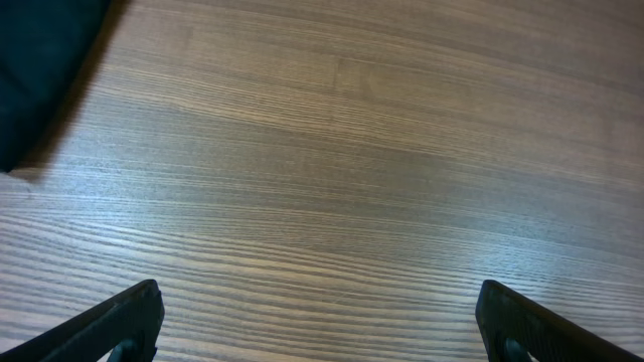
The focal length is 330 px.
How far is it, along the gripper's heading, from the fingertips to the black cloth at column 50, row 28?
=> The black cloth: 24.5 centimetres.
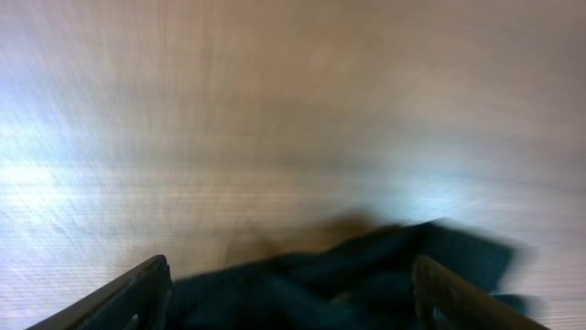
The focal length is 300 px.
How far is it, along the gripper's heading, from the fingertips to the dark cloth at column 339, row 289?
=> The dark cloth: 7.6 centimetres.
